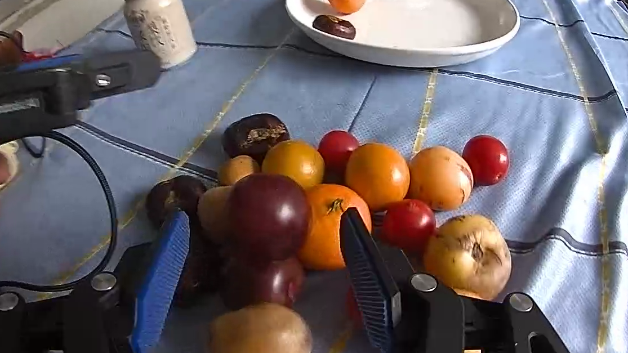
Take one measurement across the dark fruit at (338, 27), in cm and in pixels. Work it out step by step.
True size ≈ 4.0 cm
Edge pixels: (314, 19), (355, 33)
Apparent size = √((355 − 314)² + (33 − 19)²) = 43 px
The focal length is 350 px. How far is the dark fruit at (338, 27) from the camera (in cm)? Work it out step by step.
Depth = focal length × true size / apparent size = 350 × 4.0 / 43 = 32.6 cm
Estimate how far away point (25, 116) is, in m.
0.104
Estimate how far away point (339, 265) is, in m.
0.155
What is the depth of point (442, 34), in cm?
32.0
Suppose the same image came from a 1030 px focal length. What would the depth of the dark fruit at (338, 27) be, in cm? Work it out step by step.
Depth = focal length × true size / apparent size = 1030 × 4.0 / 43 = 95.8 cm
